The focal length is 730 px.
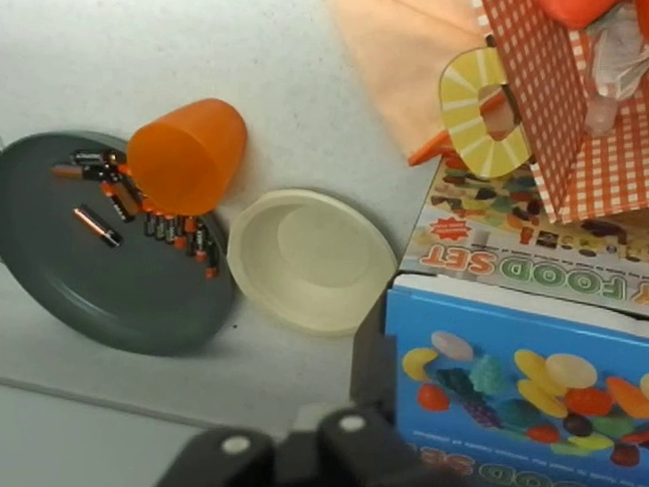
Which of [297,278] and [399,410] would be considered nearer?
[399,410]

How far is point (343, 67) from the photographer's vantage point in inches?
22.60

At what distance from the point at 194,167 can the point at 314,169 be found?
109mm

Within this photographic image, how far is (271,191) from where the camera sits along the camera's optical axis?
0.624m

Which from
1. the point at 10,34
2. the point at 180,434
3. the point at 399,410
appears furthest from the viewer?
the point at 180,434

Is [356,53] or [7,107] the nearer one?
[356,53]

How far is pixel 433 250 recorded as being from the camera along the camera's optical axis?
474 millimetres

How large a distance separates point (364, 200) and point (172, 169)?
161 mm

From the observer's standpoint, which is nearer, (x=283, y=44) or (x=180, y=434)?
(x=283, y=44)

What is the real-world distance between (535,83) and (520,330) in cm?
15.4

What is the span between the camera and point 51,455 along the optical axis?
28.46 inches

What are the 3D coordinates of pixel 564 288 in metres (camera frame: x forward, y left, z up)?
(0.441, -0.148, -0.027)

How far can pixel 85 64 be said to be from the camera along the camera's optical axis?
2.139 ft

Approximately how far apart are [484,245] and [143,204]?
1.164 ft

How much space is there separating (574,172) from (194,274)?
1.289 feet

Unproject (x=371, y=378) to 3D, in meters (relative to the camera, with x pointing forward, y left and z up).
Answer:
(0.140, -0.009, -0.026)

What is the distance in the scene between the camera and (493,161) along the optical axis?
45.3 centimetres

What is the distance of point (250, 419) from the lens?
2.448 feet

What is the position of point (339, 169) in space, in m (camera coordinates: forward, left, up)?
(0.627, -0.013, 0.062)

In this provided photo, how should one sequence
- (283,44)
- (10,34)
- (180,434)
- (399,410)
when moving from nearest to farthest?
1. (399,410)
2. (283,44)
3. (10,34)
4. (180,434)

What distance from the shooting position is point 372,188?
0.626 meters

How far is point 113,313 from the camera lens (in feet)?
2.622

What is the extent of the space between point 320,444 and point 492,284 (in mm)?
346
